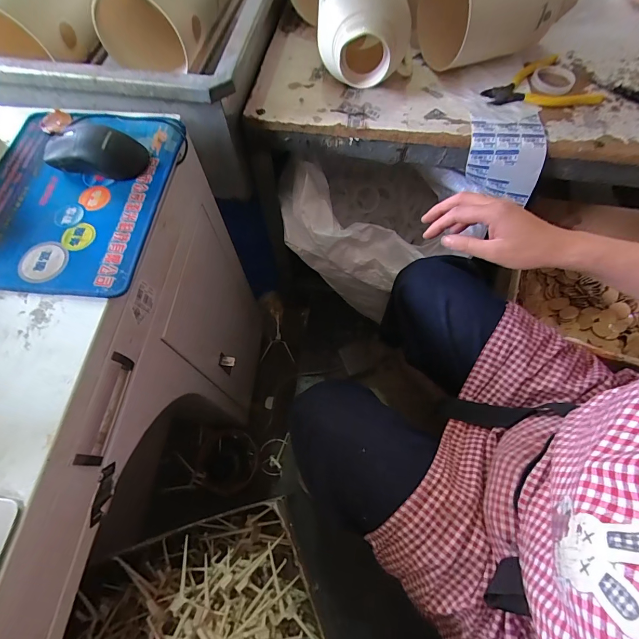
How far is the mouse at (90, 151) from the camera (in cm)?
40.8
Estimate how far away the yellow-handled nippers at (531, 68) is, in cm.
55.1
